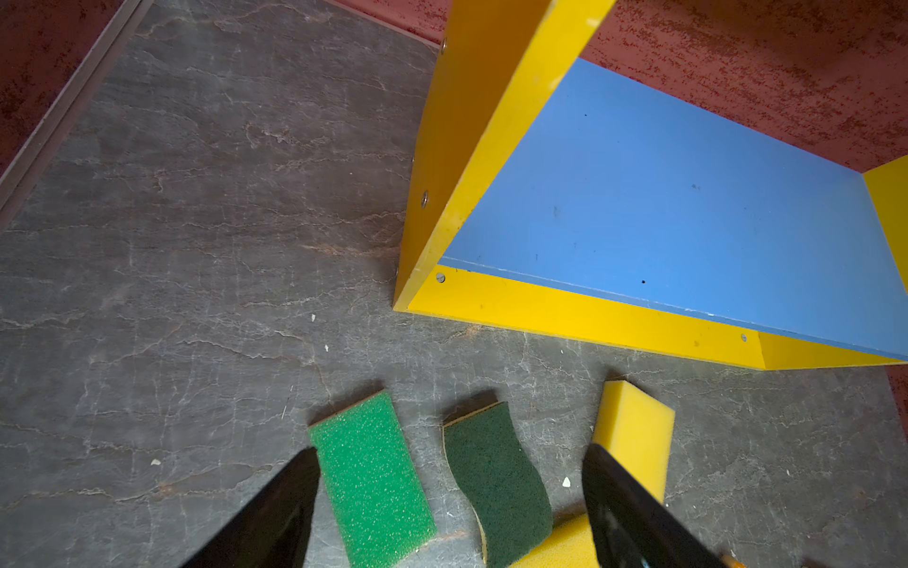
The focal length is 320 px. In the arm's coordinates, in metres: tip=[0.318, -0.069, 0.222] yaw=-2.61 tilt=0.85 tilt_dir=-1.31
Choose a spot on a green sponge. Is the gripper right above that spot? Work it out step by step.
Green sponge: pixel (376, 495)
Where the gripper would land: (384, 423)
Gap right in the picture: about -0.002 m
Gap up in the picture: about -0.050 m
Picture right, in the arm's axes = (cos(yaw), sin(yaw)) = (cos(-2.61), sin(-2.61)) = (-0.862, -0.507)
Picture up, in the arm's axes = (-sin(yaw), cos(yaw)) = (0.507, -0.862)
Move = gap right * picture right + gap up * picture up = -0.002 * (-0.862, -0.507) + (-0.050) * (0.507, -0.862) = (-0.024, 0.044) m
Goal = tip + move = (0.318, -0.069) + (-0.024, 0.044) = (0.294, -0.025) m
Length of the move = sqrt((-0.024)^2 + 0.044^2) = 0.050 m
Lined up (within 0.02 m)? 0.050 >= 0.02, so no
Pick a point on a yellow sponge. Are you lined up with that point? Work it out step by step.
Yellow sponge: pixel (635, 422)
Where the gripper would land: (384, 423)
Gap right in the picture: about 0.252 m
Gap up in the picture: about -0.003 m
Picture right, in the arm's axes = (cos(yaw), sin(yaw)) = (cos(-2.61), sin(-2.61)) = (-0.862, -0.507)
Picture up, in the arm's axes = (-sin(yaw), cos(yaw)) = (0.507, -0.862)
Move = gap right * picture right + gap up * picture up = 0.252 * (-0.862, -0.507) + (-0.003) * (0.507, -0.862) = (-0.219, -0.125) m
Goal = tip + move = (0.318, -0.069) + (-0.219, -0.125) = (0.099, -0.194) m
Length of the move = sqrt((-0.219)^2 + (-0.125)^2) = 0.252 m
Lined up (within 0.02 m)? 0.252 >= 0.02, so no
